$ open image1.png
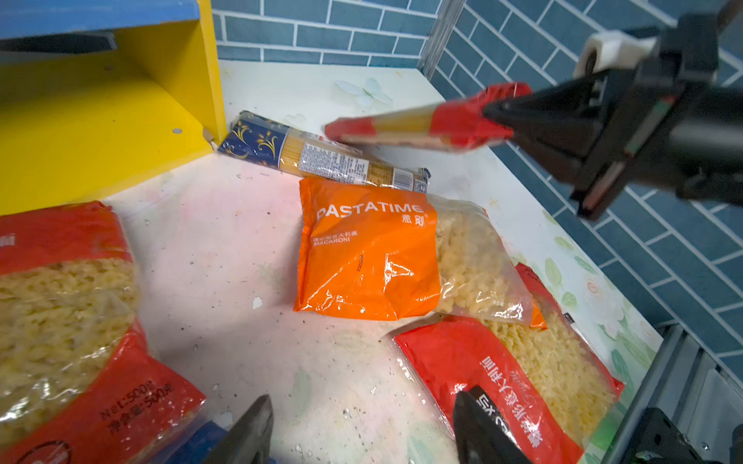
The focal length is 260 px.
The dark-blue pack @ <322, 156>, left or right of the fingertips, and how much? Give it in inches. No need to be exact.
Left 2 in.
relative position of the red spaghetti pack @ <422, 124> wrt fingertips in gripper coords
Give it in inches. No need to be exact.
Right 2 in, up 3 in, forward 8 in.
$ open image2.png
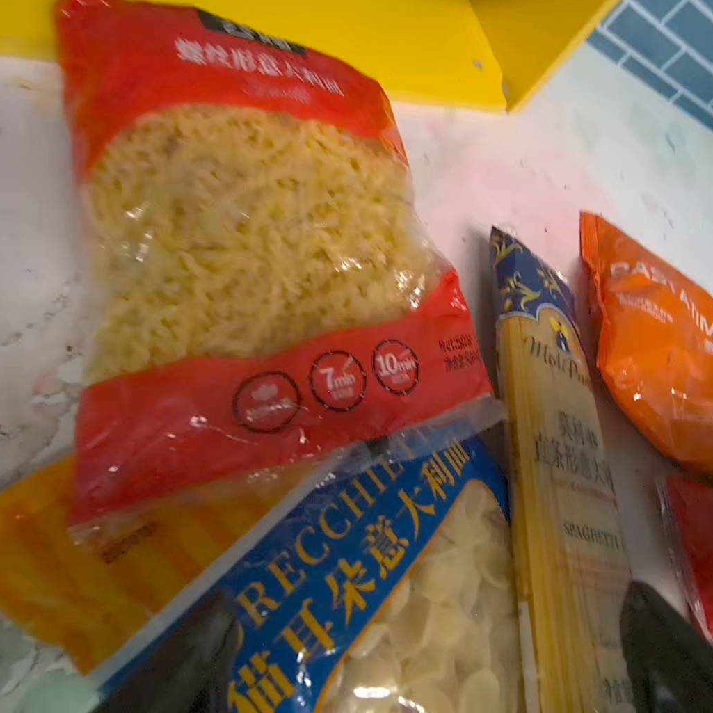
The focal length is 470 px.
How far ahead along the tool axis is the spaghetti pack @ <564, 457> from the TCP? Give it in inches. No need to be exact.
Approximately 5 in.
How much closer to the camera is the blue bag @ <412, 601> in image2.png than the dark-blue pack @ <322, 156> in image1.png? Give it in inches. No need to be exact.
6 in.
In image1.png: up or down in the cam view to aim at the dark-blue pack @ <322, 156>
Up.
